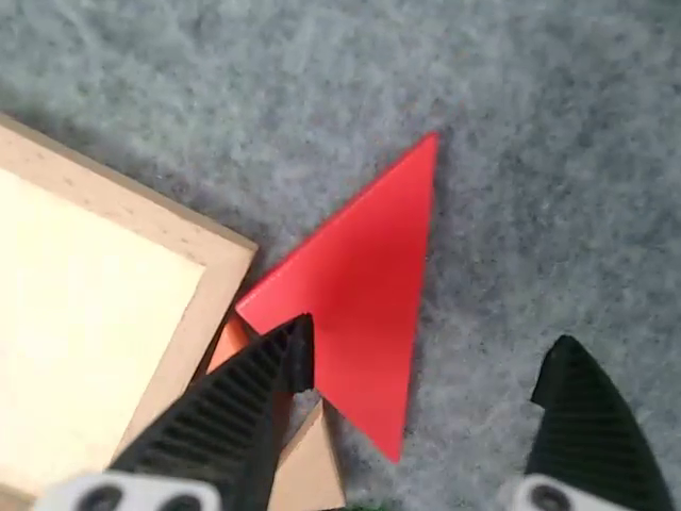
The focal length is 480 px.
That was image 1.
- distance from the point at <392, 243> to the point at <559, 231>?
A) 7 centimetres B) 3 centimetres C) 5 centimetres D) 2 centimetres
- C)
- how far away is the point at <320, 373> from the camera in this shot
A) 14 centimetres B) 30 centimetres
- A)
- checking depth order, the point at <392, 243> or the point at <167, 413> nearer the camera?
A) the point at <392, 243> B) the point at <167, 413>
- B)
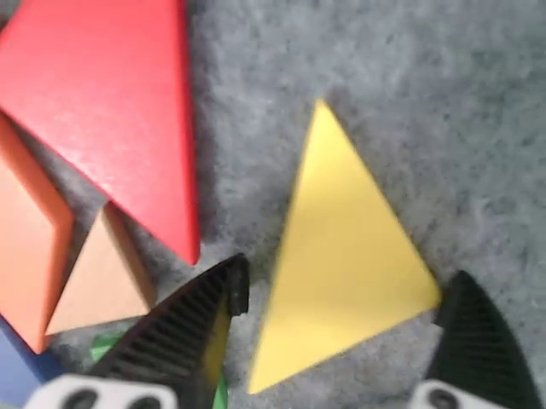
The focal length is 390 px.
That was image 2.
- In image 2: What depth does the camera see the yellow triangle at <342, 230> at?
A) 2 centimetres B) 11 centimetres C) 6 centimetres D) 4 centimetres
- B)
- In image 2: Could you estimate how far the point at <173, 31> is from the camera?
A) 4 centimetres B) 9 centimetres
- B)
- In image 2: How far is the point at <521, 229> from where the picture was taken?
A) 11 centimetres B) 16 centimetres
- A)
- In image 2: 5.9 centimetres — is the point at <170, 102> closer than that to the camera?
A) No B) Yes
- A)
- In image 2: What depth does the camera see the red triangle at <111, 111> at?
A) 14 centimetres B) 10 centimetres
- B)
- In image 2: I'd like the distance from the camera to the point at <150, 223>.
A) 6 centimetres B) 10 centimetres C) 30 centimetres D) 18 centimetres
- B)
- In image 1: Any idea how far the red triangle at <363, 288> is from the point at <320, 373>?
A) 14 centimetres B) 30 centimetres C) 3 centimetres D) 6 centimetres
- C)
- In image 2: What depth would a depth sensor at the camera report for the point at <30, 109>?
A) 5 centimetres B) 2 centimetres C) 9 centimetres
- C)
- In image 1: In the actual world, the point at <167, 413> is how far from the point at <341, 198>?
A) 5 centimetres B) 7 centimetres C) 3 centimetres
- B)
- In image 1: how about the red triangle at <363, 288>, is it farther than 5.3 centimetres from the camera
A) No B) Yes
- B)
